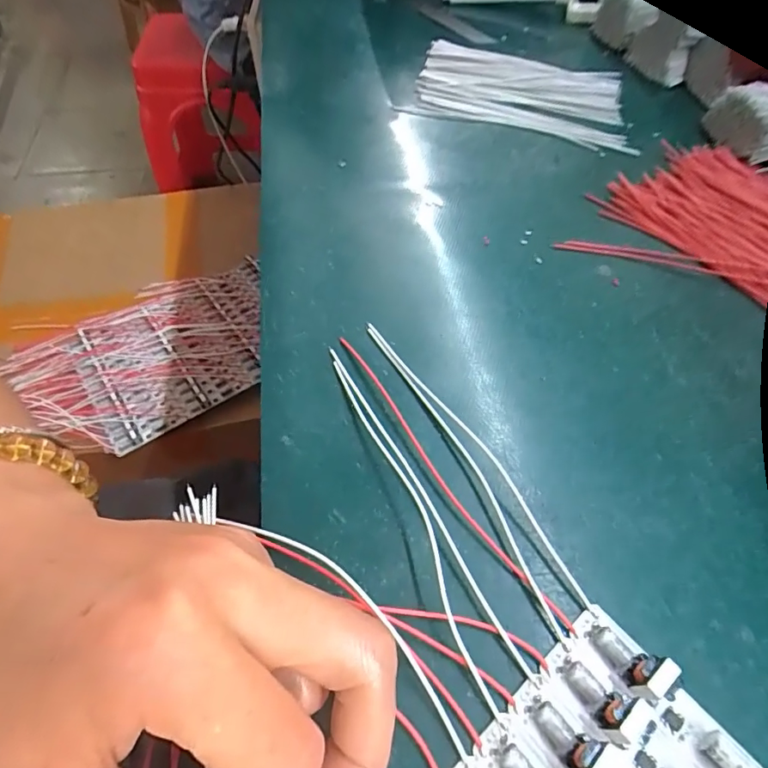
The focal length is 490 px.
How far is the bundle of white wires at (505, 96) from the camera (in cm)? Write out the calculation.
Opposite edges: (400, 108), (639, 151)
True size ≈ 18.2 cm
Apparent size = √((639 − 400)² + (151 − 108)²) = 243 px
Distance = focal length × true size ÷ apparent size = 490 × 18.2 ÷ 243 = 36.7 cm
